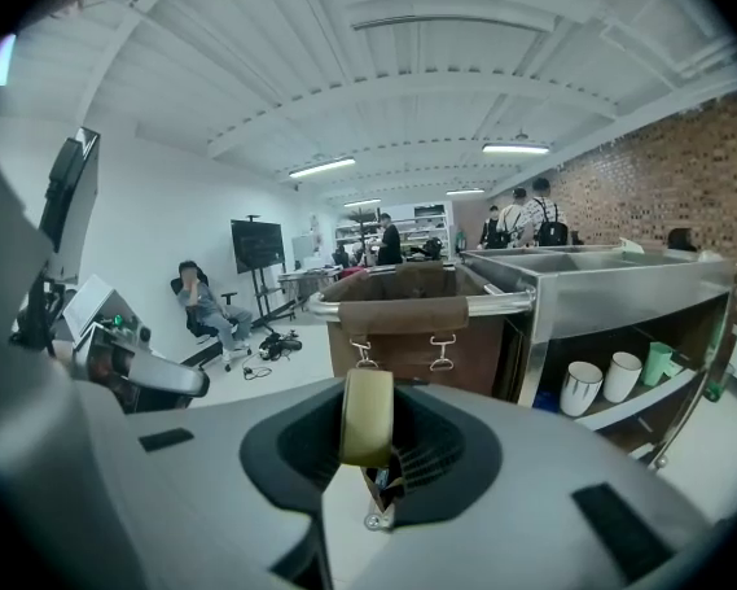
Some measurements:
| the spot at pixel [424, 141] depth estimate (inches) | 111.6 |
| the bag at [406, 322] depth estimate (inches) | 9.0 |
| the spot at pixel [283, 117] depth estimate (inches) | 73.9 |
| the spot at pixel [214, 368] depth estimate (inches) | 81.4 |
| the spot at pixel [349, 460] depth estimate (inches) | 2.9 |
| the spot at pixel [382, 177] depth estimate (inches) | 167.8 |
